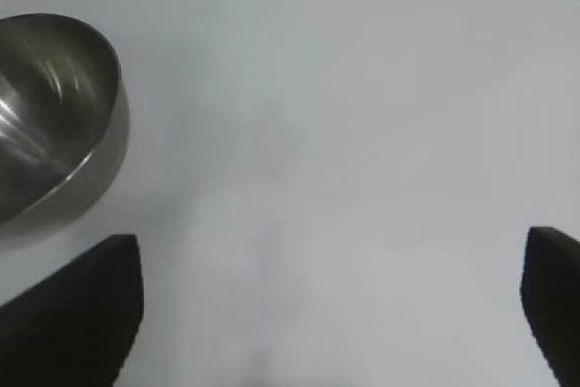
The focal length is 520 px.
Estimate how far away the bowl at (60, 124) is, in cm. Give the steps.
Actual size ≈ 17.8 cm
Edge pixels: (60, 15), (60, 223)
Size in the image = 223 - 15 = 208 px
Distance = focal length * actual size / size in the image = 520 * 17.8 / 208 = 44.5 cm
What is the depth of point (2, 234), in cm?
37.0
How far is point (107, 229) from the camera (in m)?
0.43
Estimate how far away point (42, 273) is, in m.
0.41
